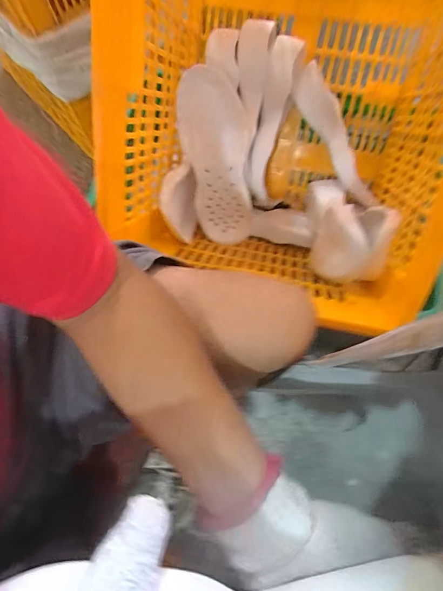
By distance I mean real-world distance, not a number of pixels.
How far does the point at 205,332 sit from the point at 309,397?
0.279 meters

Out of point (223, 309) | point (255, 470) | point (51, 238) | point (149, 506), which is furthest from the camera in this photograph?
point (223, 309)

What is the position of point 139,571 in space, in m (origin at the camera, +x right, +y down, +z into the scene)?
(-0.040, 0.132, 0.171)

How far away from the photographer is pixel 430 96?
0.585 meters

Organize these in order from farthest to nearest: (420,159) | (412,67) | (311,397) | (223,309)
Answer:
(412,67)
(420,159)
(311,397)
(223,309)

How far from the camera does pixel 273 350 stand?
335 mm

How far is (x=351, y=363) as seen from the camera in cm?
30.7

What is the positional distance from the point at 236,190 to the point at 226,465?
0.547m

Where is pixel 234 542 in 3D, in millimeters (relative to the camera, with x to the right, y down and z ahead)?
(9, 173, 249)

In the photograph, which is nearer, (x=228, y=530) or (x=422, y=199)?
(x=228, y=530)

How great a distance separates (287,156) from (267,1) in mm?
298

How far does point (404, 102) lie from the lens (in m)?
0.746

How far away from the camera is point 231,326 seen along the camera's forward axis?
32.5 centimetres

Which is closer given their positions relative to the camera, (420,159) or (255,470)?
(255,470)

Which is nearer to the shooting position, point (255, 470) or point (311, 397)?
point (255, 470)

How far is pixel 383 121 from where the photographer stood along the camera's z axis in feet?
2.620

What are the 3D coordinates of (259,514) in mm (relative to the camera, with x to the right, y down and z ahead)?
(26, 152, 247)

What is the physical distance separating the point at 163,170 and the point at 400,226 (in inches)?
17.65

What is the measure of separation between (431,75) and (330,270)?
0.358 m

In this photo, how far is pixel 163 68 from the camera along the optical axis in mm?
611

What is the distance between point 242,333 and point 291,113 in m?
0.685

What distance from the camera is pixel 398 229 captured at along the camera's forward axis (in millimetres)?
577

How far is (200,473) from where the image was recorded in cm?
26.4
